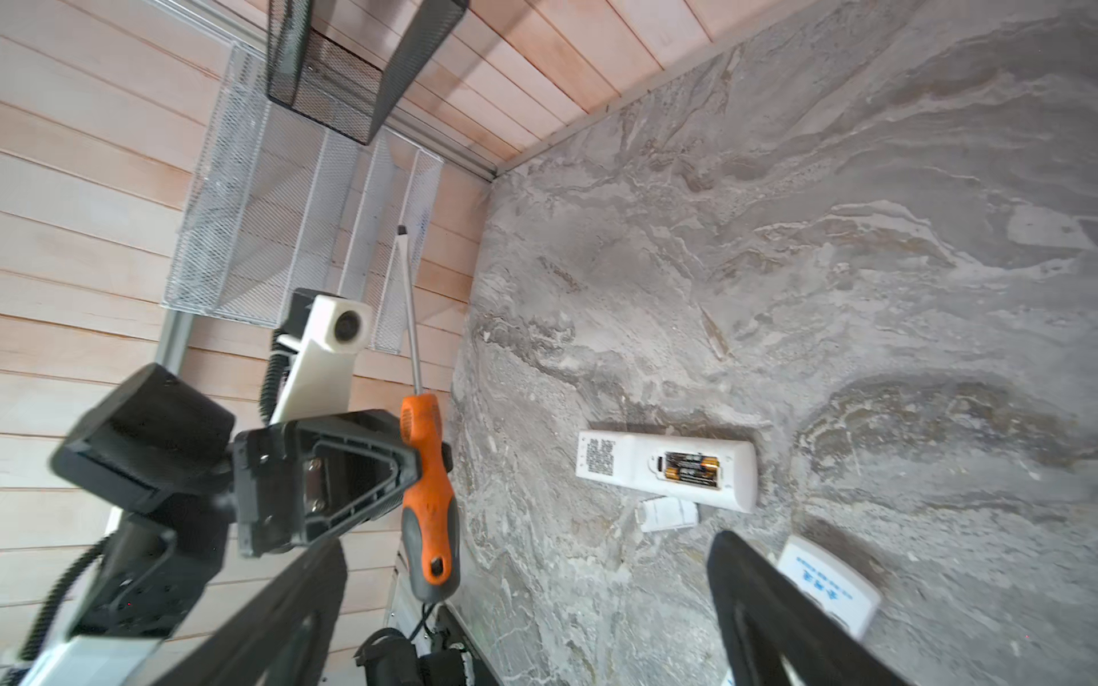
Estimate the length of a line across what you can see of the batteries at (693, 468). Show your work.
True size ≈ 4.4 cm
Opposite edges: (664, 464), (717, 472)
Apparent size = √((717 - 664)² + (472 - 464)²) = 54 px
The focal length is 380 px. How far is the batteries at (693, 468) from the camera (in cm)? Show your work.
Distance = focal length · true size / apparent size = 380 · 4.4 / 54 = 31.0 cm
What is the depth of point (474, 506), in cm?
59.8
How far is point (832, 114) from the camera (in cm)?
30.4
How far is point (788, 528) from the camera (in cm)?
27.4
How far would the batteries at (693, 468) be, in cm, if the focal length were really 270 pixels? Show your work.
Distance = focal length · true size / apparent size = 270 · 4.4 / 54 = 22.0 cm
